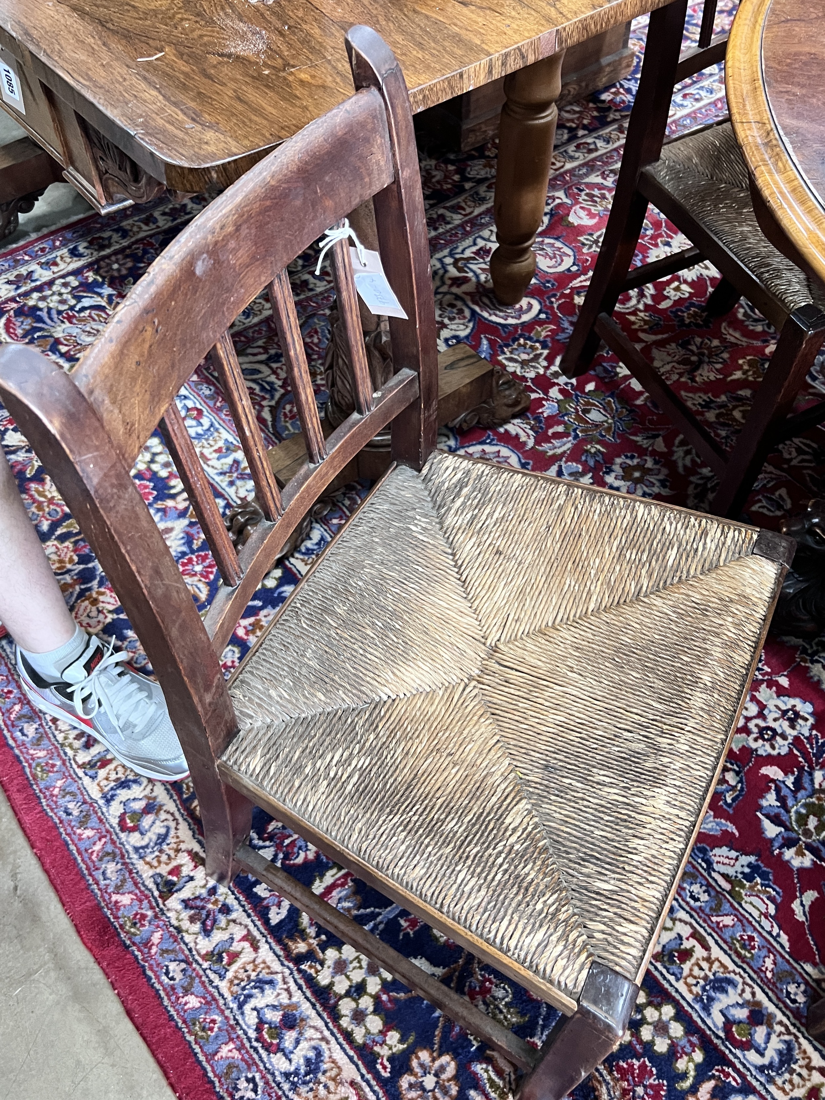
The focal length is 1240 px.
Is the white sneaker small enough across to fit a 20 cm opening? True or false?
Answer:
True.
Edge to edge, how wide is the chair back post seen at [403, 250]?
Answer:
3.8 cm.
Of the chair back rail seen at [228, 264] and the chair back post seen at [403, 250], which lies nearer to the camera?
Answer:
The chair back rail.
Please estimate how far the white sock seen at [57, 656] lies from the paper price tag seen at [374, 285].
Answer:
63.1 cm.
